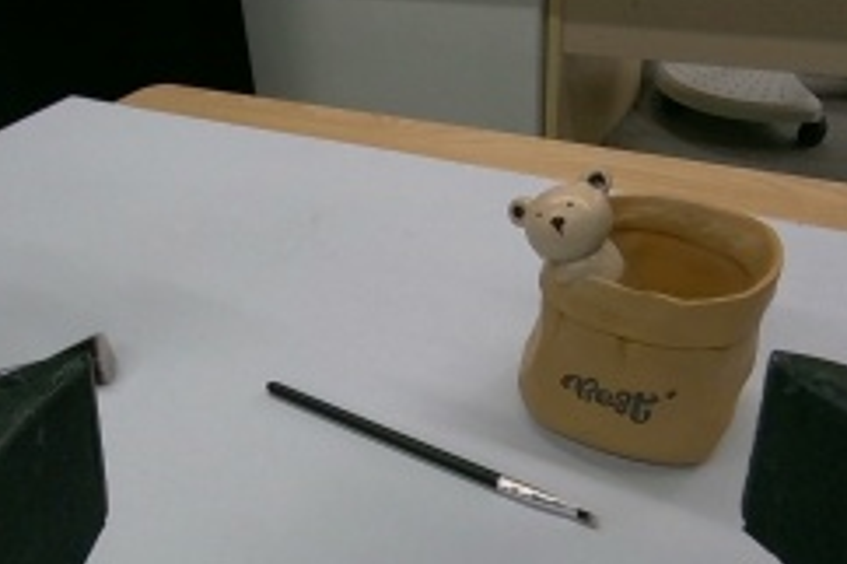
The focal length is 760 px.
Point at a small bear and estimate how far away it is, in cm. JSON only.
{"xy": [568, 222], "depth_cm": 24.0}
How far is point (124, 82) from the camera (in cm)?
165.8
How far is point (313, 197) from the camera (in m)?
0.488
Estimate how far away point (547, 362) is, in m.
0.281
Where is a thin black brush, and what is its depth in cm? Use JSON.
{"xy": [428, 453], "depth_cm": 29.7}
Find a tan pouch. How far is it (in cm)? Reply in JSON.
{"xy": [645, 331], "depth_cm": 24.4}
